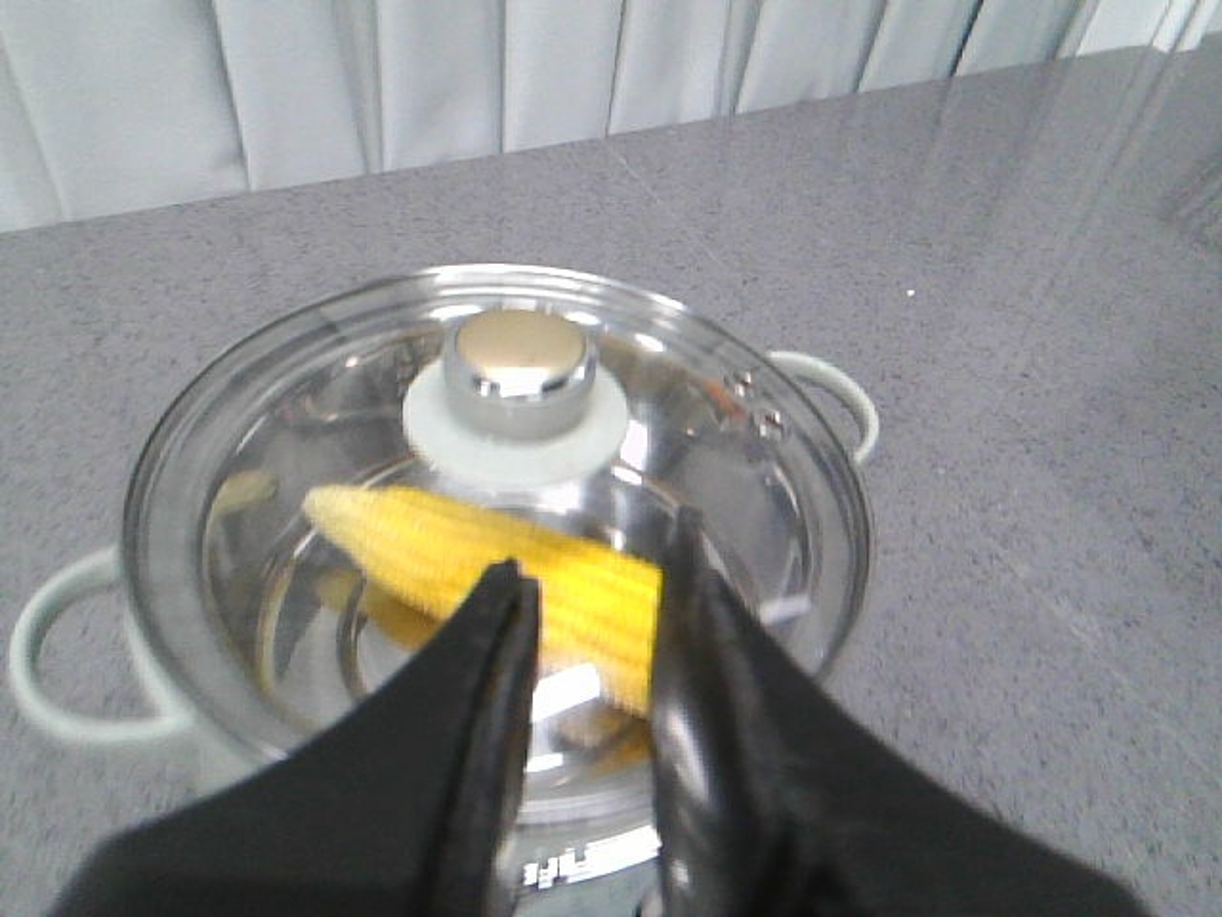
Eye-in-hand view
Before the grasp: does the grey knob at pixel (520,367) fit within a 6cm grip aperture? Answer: Yes.
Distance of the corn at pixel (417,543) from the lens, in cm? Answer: 35.6cm.
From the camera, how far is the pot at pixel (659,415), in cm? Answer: 39.3cm.
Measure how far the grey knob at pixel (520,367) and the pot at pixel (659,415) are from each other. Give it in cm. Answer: 13.3cm.
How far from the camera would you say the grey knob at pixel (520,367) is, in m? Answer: 0.268m.
